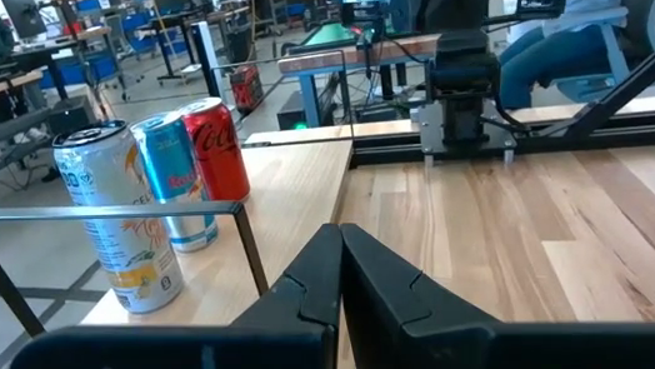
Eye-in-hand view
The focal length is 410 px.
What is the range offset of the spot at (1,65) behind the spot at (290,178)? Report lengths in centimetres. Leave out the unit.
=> 250.0
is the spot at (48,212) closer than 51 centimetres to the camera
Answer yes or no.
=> yes
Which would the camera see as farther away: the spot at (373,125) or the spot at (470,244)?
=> spot at (373,125)
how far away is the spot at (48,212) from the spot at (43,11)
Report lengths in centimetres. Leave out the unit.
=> 455.9
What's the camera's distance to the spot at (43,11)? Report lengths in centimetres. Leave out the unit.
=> 361.8
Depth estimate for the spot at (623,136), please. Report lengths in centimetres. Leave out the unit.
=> 55.2
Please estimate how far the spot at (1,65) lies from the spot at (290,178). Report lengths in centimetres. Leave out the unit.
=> 369.6
